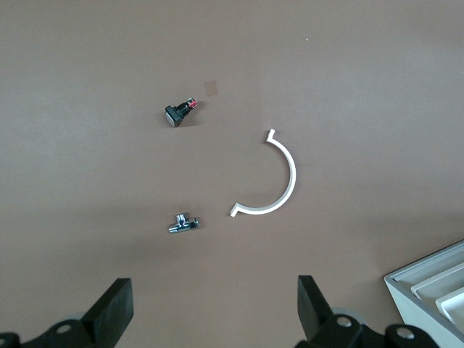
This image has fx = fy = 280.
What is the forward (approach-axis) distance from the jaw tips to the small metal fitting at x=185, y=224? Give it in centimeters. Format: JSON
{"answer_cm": 41}
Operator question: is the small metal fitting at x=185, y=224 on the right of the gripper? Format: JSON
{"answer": false}
